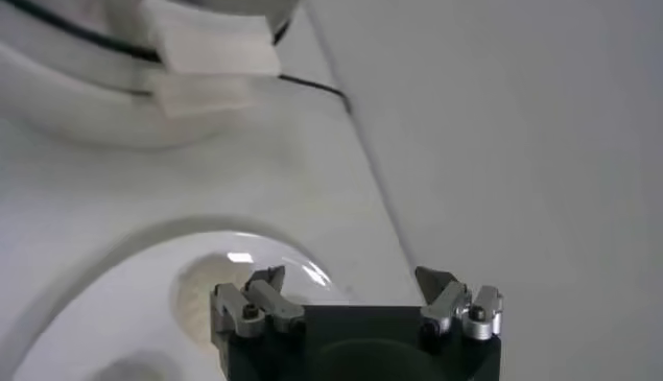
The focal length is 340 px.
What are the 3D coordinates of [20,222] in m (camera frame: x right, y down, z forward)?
(-0.254, 0.026, 0.280)

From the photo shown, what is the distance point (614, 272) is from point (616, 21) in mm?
250

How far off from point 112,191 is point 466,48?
43.7 cm

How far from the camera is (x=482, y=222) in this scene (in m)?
0.46

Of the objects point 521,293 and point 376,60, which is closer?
point 521,293

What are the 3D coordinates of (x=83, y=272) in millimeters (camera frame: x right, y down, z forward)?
(-212, 70, 291)

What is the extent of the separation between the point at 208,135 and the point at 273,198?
0.10 meters

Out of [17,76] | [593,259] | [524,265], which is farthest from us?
[524,265]

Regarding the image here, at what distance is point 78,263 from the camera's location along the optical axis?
0.29m

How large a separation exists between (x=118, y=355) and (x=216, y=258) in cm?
11.1

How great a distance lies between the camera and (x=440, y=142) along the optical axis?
0.49 m

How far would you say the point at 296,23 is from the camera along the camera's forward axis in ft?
1.73

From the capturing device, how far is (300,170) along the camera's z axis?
0.44 metres

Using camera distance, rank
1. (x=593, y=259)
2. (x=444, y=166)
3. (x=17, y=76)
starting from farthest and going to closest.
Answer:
(x=444, y=166)
(x=593, y=259)
(x=17, y=76)

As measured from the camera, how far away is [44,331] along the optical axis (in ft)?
0.83

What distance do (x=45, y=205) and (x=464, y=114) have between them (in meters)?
0.47

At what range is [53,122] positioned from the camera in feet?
1.04

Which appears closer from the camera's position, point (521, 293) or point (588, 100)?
point (588, 100)

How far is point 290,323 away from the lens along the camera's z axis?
140mm

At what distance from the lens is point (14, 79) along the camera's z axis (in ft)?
1.02

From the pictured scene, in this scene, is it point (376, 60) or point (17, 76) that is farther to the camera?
point (376, 60)

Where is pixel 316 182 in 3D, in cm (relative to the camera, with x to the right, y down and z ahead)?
(-1.9, -1.1, 45.3)

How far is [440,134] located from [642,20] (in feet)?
0.76
